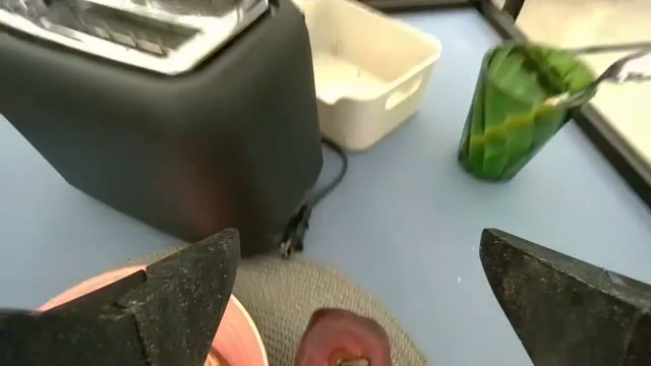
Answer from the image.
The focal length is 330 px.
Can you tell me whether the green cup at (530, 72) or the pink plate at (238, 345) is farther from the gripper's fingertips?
The green cup
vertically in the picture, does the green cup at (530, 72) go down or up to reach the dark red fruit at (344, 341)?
Down
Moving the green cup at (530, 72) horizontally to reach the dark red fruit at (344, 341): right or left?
Left
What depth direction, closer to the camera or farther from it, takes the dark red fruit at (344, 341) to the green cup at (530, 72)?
Farther
